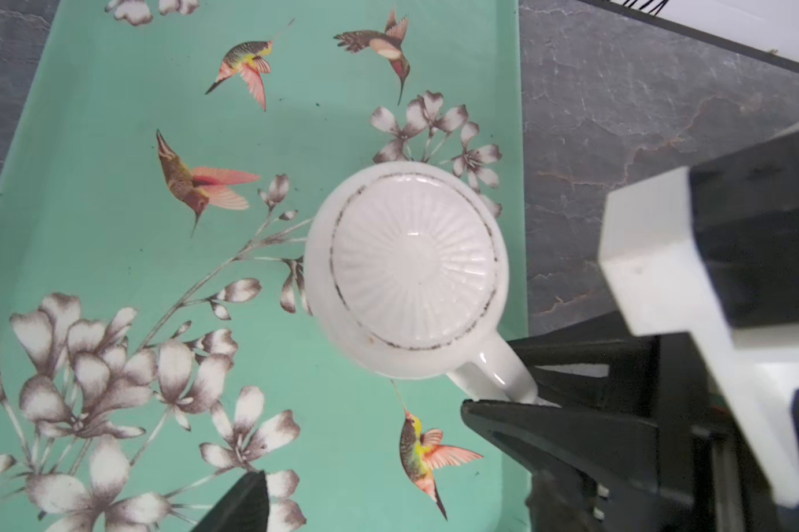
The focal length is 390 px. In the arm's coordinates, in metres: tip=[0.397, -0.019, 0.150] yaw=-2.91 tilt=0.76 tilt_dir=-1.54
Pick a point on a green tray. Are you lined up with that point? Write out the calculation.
Green tray: at (88, 185)
Where the gripper would land if it went straight down: (349, 429)
Offset right in the picture ≈ -0.160 m
Offset up in the picture ≈ 0.132 m
Picture right, in the arm's axes = (cos(yaw), sin(yaw)) = (cos(-2.91), sin(-2.91)) = (-0.973, -0.230)
Picture up, in the arm's axes = (-sin(yaw), cos(yaw)) = (0.230, -0.973)
Move = offset right × picture right + offset up × picture up = -0.160 × (-0.973, -0.230) + 0.132 × (0.230, -0.973) = (0.186, -0.092) m
Goal = tip + move = (0.397, -0.019) + (0.186, -0.092) = (0.583, -0.111) m
Distance to move = √(0.186² + (-0.092)²) = 0.208 m
Lined up (within 0.02 m)? 0.208 ≥ 0.02, so no
